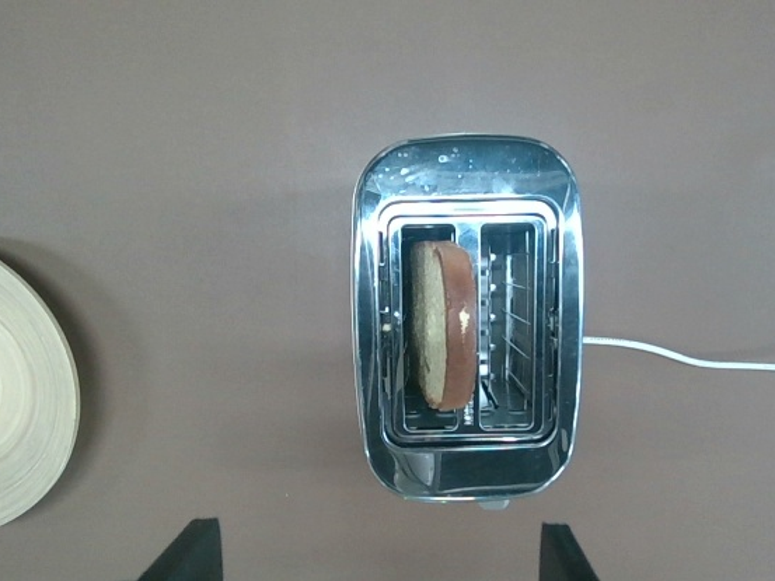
- how far ahead along the gripper direction is the toaster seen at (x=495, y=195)
[centimeters] Spell it out.
- twenty centimetres
- Compute the x-y correction (tool frame, no approach) needed to point the gripper at the bread. [centimeters] Spell it out.
- right: two centimetres and up: six centimetres
- Estimate how far from the lens the bread is. [centimeters] Spell it out.
- thirty-one centimetres
- Which way must you shift to be aligned with the toaster: left or right?
- right
- Up or down, in the image from the gripper's camera, to point the fingers at the toaster?
- up
